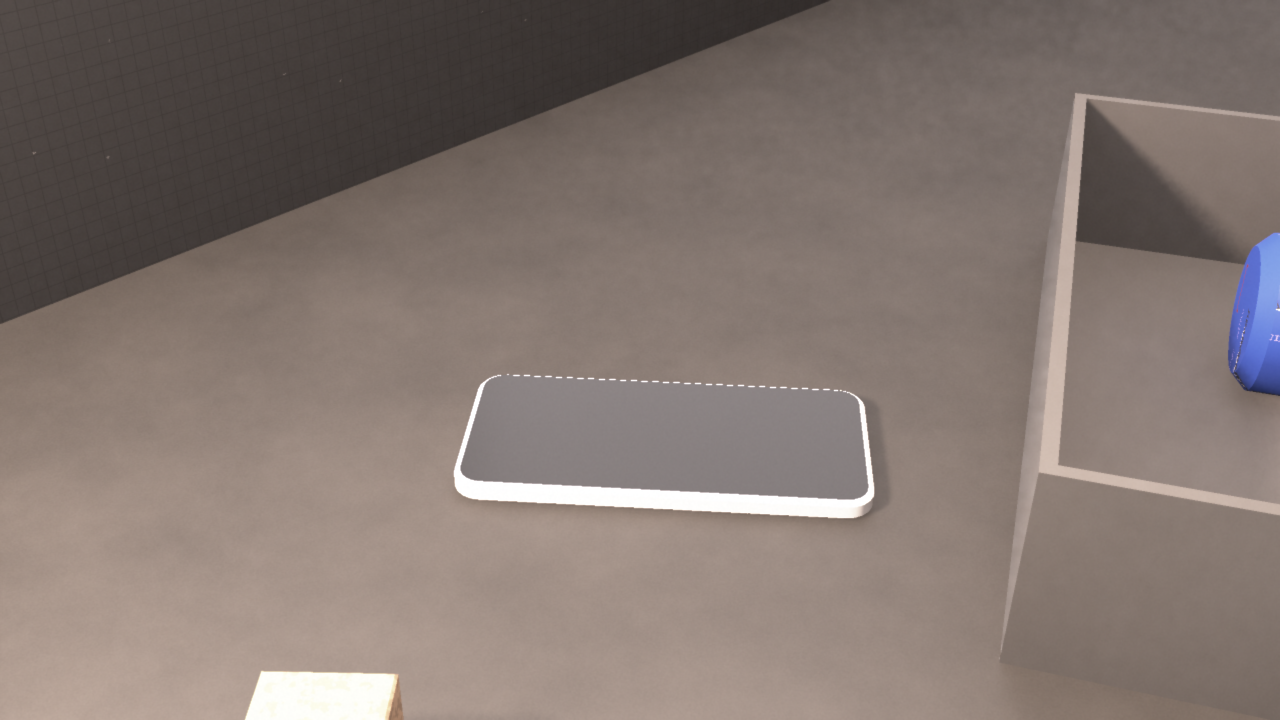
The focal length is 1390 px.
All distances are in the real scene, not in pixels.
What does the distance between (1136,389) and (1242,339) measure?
44mm

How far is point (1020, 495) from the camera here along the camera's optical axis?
19.27 inches

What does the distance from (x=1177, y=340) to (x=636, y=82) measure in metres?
0.377

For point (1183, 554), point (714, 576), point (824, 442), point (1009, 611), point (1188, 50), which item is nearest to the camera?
point (1183, 554)

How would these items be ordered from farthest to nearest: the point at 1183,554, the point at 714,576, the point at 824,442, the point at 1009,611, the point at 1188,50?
the point at 1188,50
the point at 824,442
the point at 714,576
the point at 1009,611
the point at 1183,554

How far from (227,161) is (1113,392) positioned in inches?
19.89

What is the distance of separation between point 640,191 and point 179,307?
0.779ft

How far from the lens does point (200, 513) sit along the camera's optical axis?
495mm

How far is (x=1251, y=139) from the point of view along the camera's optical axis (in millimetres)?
621

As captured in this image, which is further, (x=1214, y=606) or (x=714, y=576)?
(x=714, y=576)

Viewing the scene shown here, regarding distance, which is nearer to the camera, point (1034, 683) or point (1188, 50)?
point (1034, 683)

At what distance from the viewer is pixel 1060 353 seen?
1.476ft

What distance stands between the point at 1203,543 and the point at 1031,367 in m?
0.194

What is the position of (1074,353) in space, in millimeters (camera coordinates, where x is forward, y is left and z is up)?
(585, -183, 3)

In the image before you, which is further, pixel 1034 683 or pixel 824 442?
pixel 824 442

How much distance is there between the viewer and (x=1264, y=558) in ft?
1.278

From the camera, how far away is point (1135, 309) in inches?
24.25

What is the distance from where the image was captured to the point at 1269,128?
24.27 inches

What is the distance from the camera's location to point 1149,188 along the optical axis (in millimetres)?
646

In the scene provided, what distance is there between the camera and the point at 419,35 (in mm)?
868

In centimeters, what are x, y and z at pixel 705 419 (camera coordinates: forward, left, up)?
(53.2, -2.5, -2.3)

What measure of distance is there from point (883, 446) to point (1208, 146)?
23.0 cm

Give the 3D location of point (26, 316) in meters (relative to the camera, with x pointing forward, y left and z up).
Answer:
(0.607, 0.268, 0.019)
